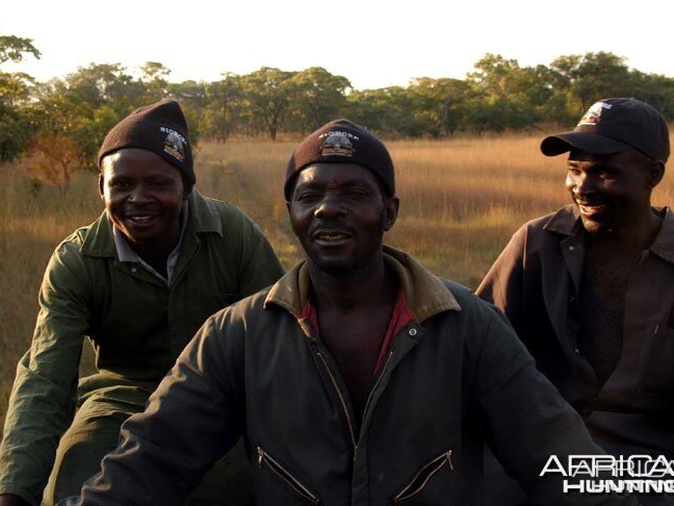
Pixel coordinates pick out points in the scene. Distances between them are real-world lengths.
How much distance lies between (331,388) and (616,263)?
1.45m

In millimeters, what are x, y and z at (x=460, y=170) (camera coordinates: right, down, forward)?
(2301, -1544, 14564)

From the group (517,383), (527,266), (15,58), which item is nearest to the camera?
(517,383)

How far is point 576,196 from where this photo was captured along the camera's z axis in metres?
2.97

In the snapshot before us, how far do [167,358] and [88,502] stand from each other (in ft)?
4.57

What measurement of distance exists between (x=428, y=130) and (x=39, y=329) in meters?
38.0

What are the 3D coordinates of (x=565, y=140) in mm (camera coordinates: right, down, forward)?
(852, -421, 2906)

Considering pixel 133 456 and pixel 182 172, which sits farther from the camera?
pixel 182 172

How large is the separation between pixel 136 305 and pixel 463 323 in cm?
165

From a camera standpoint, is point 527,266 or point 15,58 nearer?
point 527,266

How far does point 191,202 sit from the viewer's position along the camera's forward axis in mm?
3408

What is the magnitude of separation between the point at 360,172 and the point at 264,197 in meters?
11.6

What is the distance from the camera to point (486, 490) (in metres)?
2.79

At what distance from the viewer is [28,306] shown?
5.81 m

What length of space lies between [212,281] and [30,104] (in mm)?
10905

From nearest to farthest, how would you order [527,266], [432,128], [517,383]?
[517,383] < [527,266] < [432,128]

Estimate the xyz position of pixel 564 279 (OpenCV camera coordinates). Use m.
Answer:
(0.88, 0.10, 3.00)

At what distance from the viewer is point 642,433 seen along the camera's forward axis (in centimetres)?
285

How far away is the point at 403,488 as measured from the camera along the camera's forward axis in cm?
201

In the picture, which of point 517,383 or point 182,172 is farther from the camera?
point 182,172

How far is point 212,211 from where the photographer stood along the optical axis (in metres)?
3.43

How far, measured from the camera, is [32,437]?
257cm

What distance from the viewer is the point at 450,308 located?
209cm
